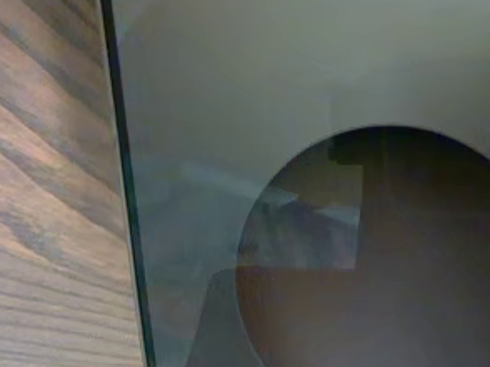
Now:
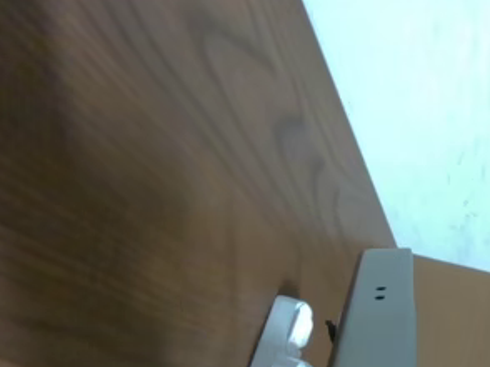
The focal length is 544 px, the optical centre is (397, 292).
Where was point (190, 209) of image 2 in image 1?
hidden
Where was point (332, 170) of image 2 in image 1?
hidden
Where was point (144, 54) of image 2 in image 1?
out of view
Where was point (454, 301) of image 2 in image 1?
out of view
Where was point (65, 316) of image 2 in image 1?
hidden
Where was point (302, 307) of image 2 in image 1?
hidden
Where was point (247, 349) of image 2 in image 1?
hidden
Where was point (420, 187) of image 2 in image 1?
out of view
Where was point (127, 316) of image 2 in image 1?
hidden
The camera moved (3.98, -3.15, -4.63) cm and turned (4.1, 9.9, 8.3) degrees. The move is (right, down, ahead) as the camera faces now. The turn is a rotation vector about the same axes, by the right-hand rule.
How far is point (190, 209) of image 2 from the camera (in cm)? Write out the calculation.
Match in image 1: hidden, so can't triangulate
Estimated depth ≈ 36.6 cm
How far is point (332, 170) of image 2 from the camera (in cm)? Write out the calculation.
Match in image 1: hidden, so can't triangulate
Estimated depth ≈ 59.7 cm
